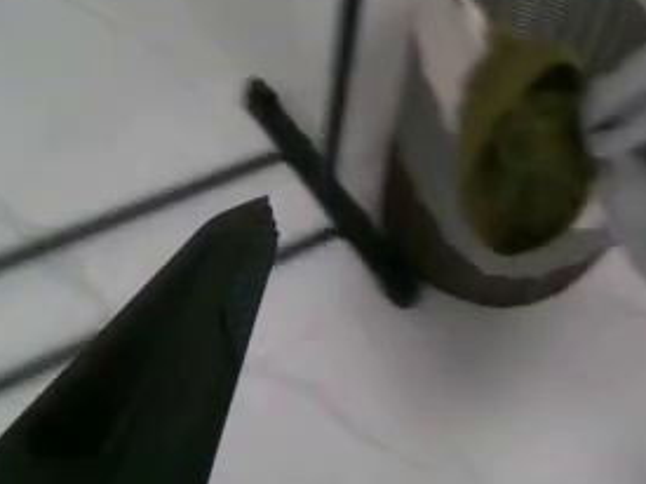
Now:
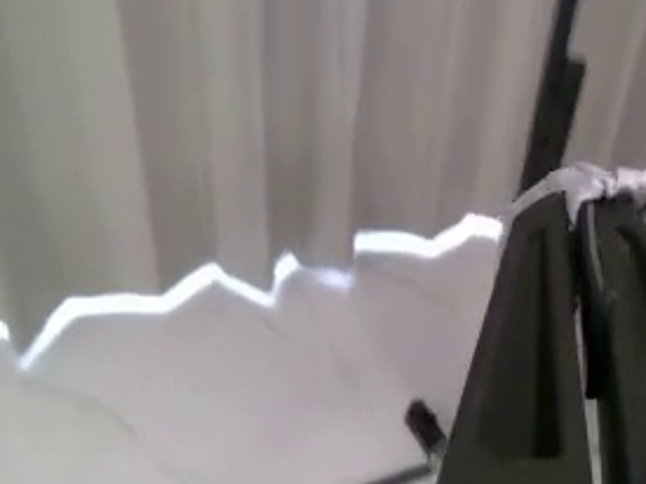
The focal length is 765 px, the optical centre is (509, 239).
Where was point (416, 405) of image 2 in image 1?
[255, 84]
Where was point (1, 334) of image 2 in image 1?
out of view
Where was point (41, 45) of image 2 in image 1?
out of view
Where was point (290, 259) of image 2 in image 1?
out of view
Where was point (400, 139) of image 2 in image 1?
out of view
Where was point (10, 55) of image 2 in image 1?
out of view
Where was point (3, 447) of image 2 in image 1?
out of view
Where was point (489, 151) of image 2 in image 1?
out of view
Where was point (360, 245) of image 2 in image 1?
out of view
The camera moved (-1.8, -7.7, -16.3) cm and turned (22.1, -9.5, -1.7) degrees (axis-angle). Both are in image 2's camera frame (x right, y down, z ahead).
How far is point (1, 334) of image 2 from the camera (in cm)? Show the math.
Same point in image 1: out of view, so can't triangulate
Estimated depth ≈ 126.9 cm
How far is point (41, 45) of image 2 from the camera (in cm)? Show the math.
Same point in image 1: out of view, so can't triangulate
Estimated depth ≈ 109.5 cm
